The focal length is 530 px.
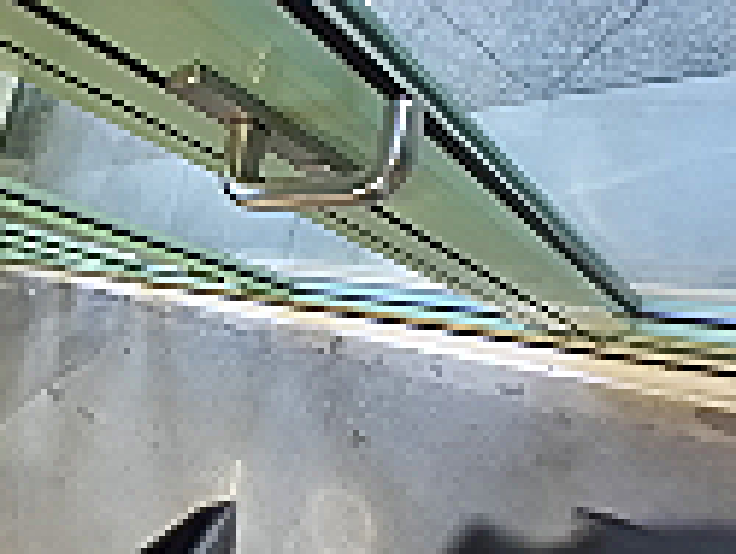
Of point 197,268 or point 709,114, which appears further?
point 197,268

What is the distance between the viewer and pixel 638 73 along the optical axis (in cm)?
121.2

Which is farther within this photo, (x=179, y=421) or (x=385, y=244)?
(x=179, y=421)

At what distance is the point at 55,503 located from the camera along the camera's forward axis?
2400mm

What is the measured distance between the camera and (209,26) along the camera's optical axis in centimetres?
27.5

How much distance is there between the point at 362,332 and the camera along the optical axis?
158.9 centimetres

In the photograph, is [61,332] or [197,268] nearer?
[197,268]

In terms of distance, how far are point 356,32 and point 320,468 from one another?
4.763 ft

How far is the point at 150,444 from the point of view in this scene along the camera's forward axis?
2.082 meters

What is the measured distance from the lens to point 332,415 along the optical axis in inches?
62.33

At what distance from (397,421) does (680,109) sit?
0.979 meters

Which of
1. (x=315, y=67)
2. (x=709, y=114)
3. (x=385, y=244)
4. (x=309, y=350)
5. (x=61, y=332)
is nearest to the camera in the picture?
(x=315, y=67)

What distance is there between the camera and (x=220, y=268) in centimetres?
145.5

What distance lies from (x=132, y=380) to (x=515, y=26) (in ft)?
6.523

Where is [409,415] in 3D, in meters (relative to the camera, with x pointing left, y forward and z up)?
(-0.108, 1.437, -0.372)

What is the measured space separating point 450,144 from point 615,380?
94.5 centimetres

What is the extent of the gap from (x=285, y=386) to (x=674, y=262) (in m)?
1.141

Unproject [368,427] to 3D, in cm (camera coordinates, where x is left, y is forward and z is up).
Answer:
(0.2, 150.2, -42.4)

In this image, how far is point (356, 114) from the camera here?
350 millimetres

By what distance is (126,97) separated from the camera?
13.72 inches

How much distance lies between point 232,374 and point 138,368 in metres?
0.633

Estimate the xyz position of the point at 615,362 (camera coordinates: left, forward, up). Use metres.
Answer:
(-0.527, 1.182, -0.184)

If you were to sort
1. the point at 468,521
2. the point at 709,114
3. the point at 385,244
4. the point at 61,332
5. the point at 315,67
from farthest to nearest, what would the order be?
the point at 61,332, the point at 468,521, the point at 709,114, the point at 385,244, the point at 315,67
